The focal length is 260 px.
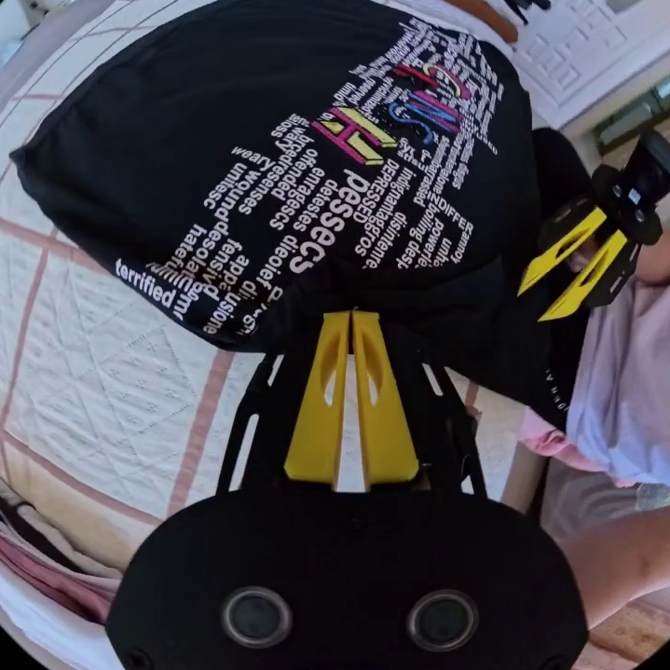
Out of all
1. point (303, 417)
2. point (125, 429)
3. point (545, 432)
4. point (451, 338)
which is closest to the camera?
point (303, 417)

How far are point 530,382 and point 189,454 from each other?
338mm

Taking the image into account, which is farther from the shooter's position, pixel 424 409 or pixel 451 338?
pixel 451 338

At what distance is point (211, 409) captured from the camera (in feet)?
0.547

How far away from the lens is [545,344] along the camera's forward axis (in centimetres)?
25.3

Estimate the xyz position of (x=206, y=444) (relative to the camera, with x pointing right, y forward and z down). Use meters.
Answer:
(-0.091, 0.164, 0.078)

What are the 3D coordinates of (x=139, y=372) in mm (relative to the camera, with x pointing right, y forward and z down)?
(-140, 156, 28)

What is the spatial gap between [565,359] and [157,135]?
675mm

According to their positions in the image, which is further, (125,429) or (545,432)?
(545,432)

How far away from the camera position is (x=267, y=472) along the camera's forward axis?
0.063 meters

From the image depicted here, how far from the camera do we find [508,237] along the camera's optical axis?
0.789 ft

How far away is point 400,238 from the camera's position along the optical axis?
0.205 m

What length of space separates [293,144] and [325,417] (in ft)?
0.724

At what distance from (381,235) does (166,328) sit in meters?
0.179

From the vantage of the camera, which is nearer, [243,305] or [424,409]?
[424,409]

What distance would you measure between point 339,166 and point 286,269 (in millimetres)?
106

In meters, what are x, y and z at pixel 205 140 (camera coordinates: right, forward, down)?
(-0.115, 0.172, -0.167)

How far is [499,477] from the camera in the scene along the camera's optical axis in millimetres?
232

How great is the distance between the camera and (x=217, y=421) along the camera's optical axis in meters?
0.167

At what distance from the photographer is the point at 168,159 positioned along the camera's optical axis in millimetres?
165

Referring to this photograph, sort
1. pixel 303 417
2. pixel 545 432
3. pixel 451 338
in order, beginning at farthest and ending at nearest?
pixel 545 432 > pixel 451 338 > pixel 303 417

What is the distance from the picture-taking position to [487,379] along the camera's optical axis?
22.5cm

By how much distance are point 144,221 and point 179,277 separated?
6.4cm
